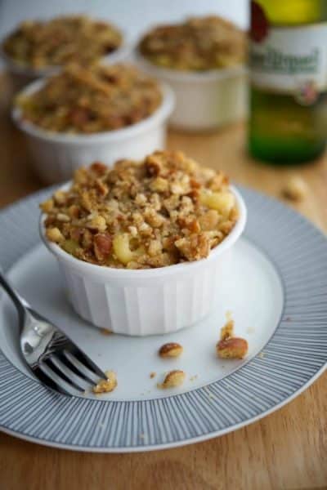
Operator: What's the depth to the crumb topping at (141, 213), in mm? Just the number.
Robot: 440
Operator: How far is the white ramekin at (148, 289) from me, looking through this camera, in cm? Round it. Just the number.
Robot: 44
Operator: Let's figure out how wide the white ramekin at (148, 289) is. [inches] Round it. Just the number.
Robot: 3
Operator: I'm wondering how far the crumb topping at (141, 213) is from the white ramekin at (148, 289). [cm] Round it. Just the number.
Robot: 4
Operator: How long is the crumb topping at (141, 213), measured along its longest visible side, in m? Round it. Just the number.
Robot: 0.09
